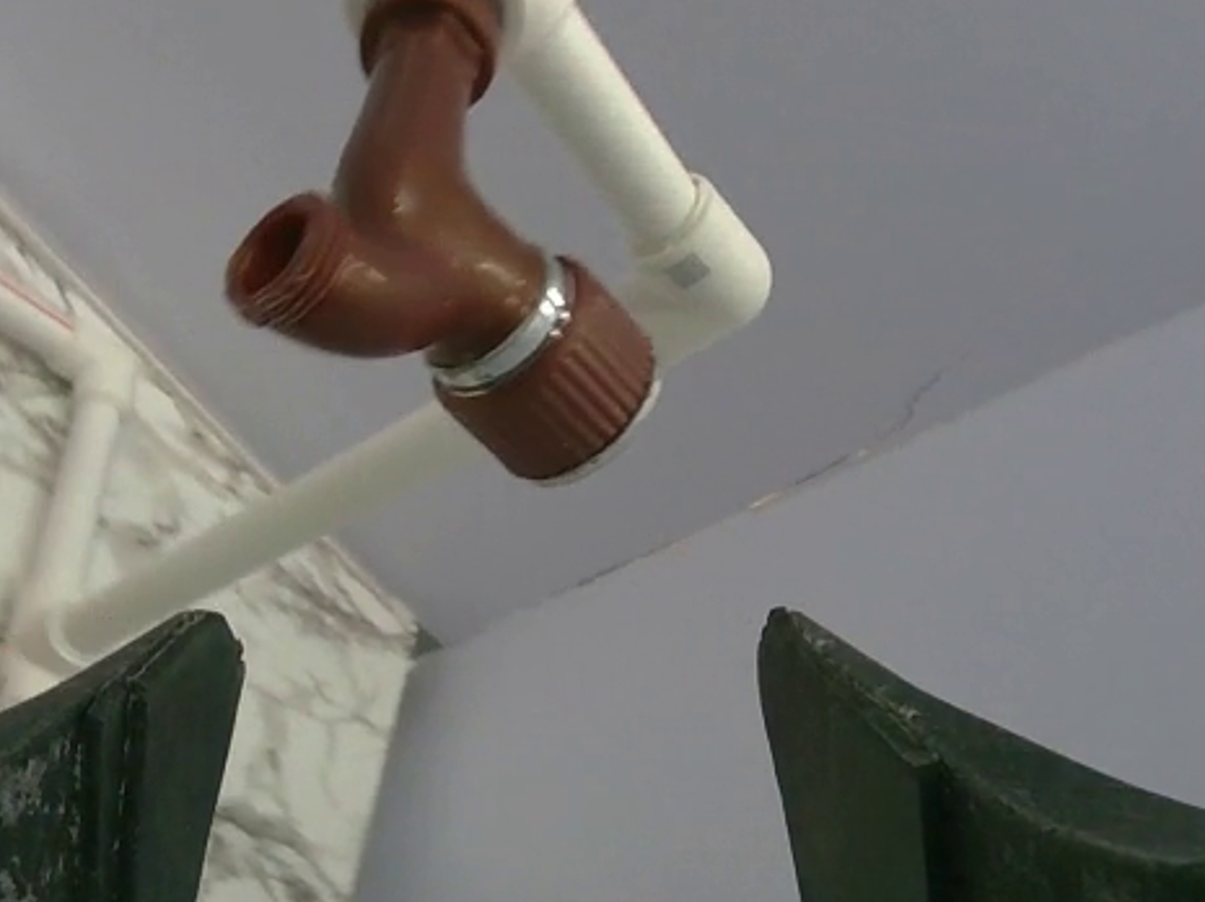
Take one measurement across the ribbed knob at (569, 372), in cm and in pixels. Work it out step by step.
Physical size ~ 3.5 cm
Edge pixels: (489, 450), (629, 315)
Apparent size = sqrt((629 - 489)**2 + (450 - 315)**2) = 194 px
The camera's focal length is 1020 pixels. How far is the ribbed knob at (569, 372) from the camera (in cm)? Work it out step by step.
Distance from the camera = focal length * physical size / apparent size = 1020 * 3.5 / 194 = 18.4 cm
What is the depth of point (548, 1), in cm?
21.7
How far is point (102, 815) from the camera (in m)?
0.103
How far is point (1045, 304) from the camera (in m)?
0.595
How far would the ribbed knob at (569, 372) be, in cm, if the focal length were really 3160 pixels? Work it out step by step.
Distance from the camera = focal length * physical size / apparent size = 3160 * 3.5 / 194 = 57.0 cm
